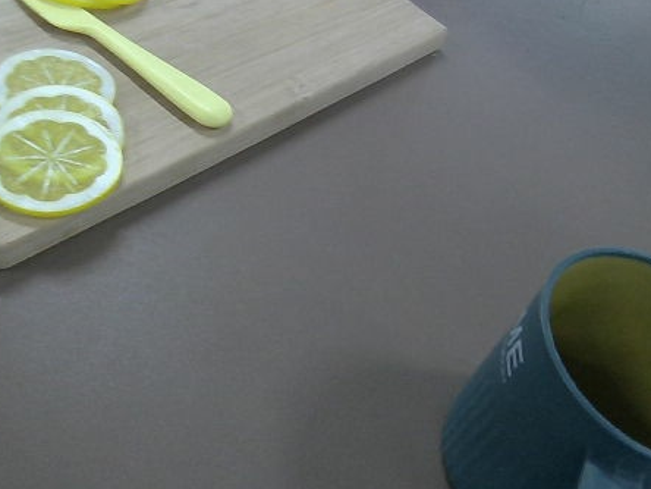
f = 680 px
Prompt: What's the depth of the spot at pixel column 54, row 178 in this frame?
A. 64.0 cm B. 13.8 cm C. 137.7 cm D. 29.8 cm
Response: D

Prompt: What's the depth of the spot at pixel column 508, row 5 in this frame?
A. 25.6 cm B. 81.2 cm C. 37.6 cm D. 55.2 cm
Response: D

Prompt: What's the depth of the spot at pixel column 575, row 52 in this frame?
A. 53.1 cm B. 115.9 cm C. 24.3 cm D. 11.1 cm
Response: A

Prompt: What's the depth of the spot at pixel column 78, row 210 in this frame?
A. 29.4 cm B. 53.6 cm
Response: A

